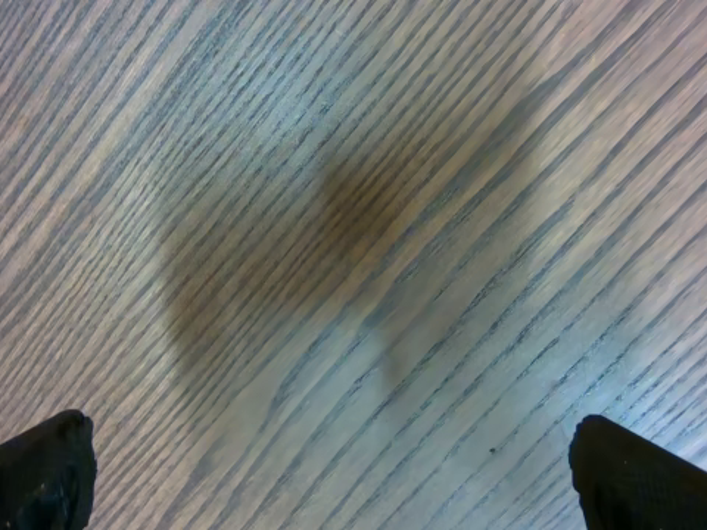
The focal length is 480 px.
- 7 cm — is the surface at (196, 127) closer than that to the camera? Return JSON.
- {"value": false}
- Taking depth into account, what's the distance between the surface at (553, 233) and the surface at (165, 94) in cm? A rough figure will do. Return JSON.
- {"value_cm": 13}
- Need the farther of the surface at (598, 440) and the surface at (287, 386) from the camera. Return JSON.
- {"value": "surface at (287, 386)"}
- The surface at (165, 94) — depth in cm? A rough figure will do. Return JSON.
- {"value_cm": 14}
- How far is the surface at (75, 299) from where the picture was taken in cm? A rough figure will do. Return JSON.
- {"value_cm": 16}
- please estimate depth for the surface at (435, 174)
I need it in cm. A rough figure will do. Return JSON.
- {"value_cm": 15}
